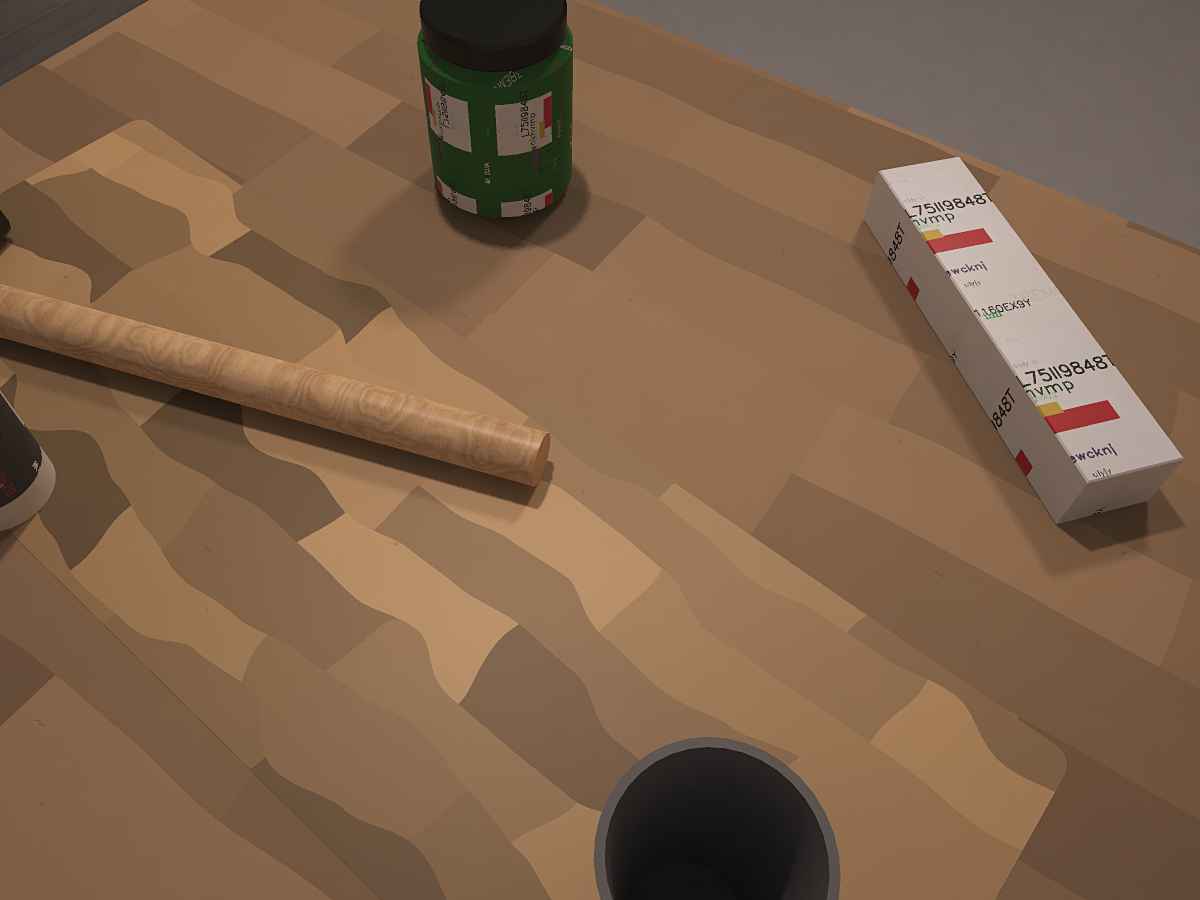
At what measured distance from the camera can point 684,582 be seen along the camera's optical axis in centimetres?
43.4

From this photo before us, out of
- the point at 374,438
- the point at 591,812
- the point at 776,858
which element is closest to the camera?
the point at 776,858

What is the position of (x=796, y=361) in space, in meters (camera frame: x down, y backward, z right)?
(-0.044, -0.508, 0.098)

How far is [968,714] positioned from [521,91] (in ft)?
1.128

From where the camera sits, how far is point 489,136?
1.671 feet

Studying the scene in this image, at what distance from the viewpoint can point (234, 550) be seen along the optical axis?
43.6 cm

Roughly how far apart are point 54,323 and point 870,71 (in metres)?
1.857

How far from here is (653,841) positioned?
34.2 centimetres

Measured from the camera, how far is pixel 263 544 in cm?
43.8

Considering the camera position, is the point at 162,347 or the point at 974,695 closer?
the point at 974,695

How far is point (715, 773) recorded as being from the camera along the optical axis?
30.9cm

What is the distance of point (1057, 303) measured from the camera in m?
0.488

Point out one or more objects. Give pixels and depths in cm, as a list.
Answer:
- jar (498, 102): 49.3 cm

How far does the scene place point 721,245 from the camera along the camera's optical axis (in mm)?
554

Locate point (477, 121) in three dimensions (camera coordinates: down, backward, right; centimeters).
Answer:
(-16.2, -50.3, -6.0)

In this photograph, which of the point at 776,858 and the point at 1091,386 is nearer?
the point at 776,858

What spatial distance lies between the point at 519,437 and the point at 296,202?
0.221 metres

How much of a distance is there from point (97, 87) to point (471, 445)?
1.216ft
